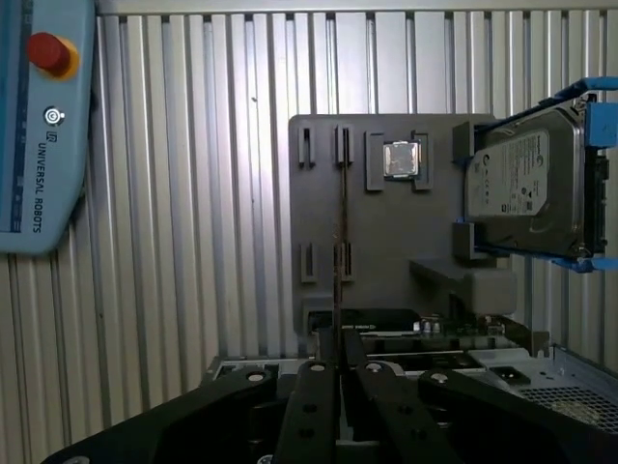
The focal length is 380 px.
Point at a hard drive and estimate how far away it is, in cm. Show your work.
Location: (535, 181)
Endpoints: (533, 253), (538, 111)
Size in pixels = sqrt((538 - 533)**2 + (253 - 111)**2) = 142 px
Actual size ~ 10.1 cm
Depth = focal length * actual size / size in pixels = 380 * 10.1 / 142 = 27.0 cm
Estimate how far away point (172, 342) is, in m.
0.379
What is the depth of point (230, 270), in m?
0.377
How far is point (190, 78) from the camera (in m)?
0.366
